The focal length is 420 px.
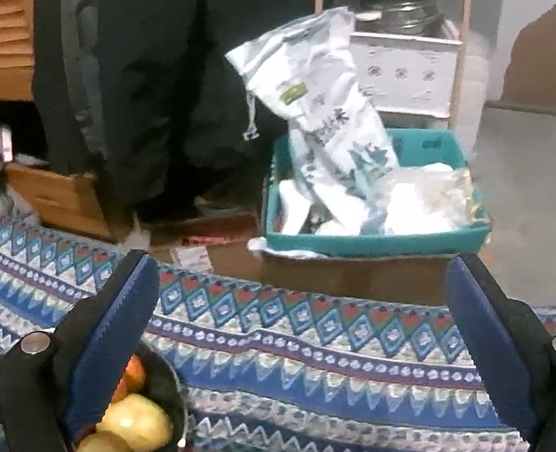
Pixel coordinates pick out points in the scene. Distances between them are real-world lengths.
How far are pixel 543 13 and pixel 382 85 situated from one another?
3.510ft

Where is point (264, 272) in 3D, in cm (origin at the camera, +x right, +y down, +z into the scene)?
(-2.2, 7.7, 69.4)

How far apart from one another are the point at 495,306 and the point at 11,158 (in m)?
1.210

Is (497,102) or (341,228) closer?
(341,228)

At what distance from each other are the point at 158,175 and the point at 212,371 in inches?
15.58

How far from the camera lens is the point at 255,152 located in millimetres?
742

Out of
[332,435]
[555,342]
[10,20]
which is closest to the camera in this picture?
[555,342]

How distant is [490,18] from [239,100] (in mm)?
748

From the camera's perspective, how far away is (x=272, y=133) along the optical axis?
0.733 metres

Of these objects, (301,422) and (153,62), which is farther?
(153,62)

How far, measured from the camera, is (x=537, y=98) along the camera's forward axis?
1.488 metres

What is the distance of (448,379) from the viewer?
42.8 centimetres

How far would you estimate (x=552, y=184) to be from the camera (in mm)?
1196

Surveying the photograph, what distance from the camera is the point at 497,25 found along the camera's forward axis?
92.9 centimetres

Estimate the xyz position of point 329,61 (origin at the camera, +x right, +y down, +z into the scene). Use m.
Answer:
(0.083, -0.266, 0.649)

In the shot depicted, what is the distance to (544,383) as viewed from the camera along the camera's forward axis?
67 mm

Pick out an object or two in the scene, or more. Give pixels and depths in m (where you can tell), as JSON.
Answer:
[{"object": "cloth", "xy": [355, 424], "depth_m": 0.403}, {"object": "orange", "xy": [135, 374]}, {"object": "bowl", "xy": [177, 417], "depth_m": 0.381}]

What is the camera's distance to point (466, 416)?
0.399 metres
